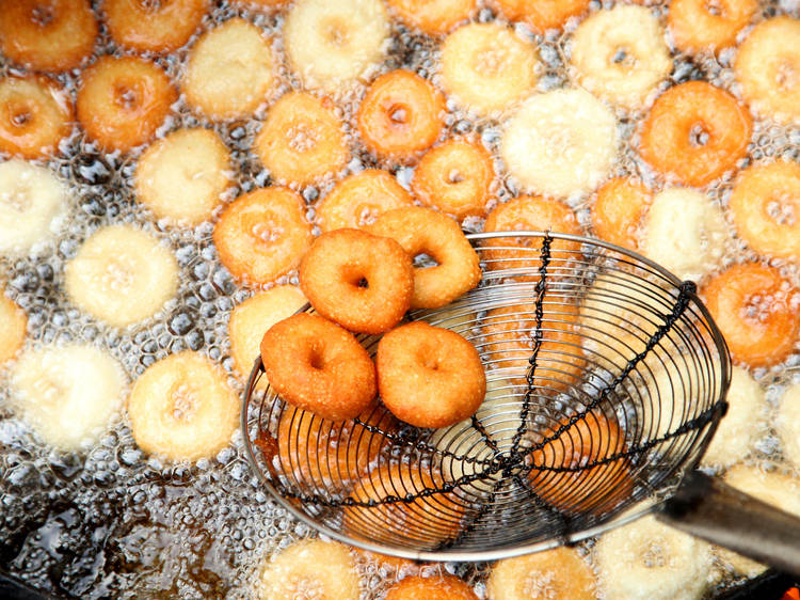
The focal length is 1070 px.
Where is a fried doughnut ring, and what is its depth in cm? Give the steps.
Location: (409, 512)
Edges: (350, 495), (464, 514)
Size in the image = sqrt((464 - 350)**2 + (514 - 495)**2) = 116 px
Actual size ~ 6.2 cm
Depth = focal length * actual size / size in the image = 1070 * 6.2 / 116 = 57.2 cm
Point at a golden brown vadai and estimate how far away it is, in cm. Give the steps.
Location: (318, 366)
Edges: (267, 330), (369, 404)
Size in the image = sqrt((369 - 267)**2 + (404 - 330)**2) = 126 px
Actual size ~ 6.3 cm
Depth = focal length * actual size / size in the image = 1070 * 6.3 / 126 = 53.5 cm
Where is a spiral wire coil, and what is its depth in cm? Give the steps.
Location: (537, 420)
Edges: (289, 509), (716, 330)
Size in the image = sqrt((716 - 289)**2 + (509 - 330)**2) = 463 px
Actual size ~ 25.2 cm
Depth = focal length * actual size / size in the image = 1070 * 25.2 / 463 = 58.2 cm
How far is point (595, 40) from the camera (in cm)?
60.9
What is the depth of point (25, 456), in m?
0.617
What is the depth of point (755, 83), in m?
0.604
